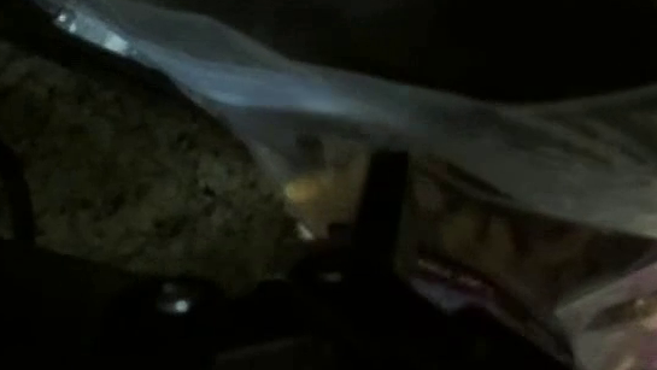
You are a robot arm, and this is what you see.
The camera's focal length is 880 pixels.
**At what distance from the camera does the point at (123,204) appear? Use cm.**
52.3 cm from the camera.

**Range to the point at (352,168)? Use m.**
Estimated at 0.232 m.

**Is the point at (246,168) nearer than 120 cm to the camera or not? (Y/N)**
Y

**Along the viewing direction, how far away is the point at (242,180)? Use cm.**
I'd say 47.9 cm.

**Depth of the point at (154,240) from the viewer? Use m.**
It's 0.504 m away.

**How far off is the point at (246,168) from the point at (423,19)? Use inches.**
I'd say 13.4 in.

